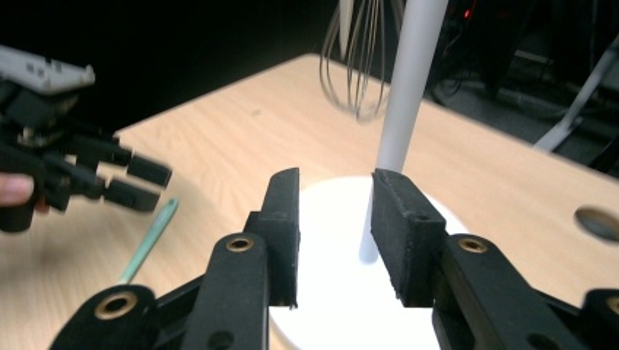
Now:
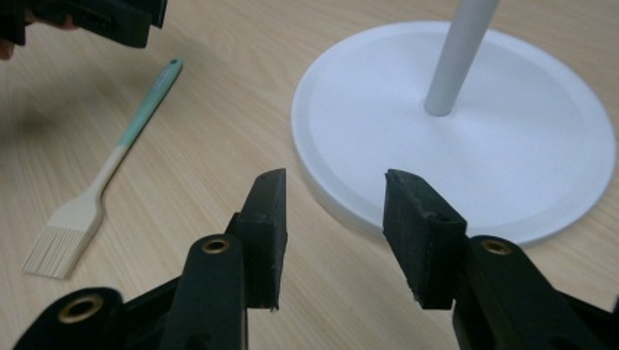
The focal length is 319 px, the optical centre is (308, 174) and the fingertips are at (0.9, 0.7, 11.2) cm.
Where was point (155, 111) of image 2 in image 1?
[154, 245]
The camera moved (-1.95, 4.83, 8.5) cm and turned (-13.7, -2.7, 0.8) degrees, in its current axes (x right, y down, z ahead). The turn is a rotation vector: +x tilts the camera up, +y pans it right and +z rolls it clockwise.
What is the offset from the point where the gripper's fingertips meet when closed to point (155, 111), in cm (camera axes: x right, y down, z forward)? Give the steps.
Match in image 1: (154, 245)
Lens distortion: small
Without the rotation = (154, 245) rotated by (13.7, 2.7, -0.8) degrees = (176, 169)
Disparity in y = 169 − 111 = 58 px
Pixels from centre = 169 − 174 = -5 px
Depth = (focal length × move down − pixels from centre × move ahead) / disparity = (319 × 4.83 − (-5) × 8.5) / 58 = (1540.77 − (-42.5)) / 58 = 1583.27 / 58 = 27.3 cm
Right of the camera ≈ -13.2 cm
Down from the camera ≈ -5.4 cm
Offset = (right, down, depth) − fingertips = (-13.2, -5.4, 27.3) − (0.9, 0.7, 11.2) = (-14.1, -6.1, 16.1) cm
Between the fingers? no
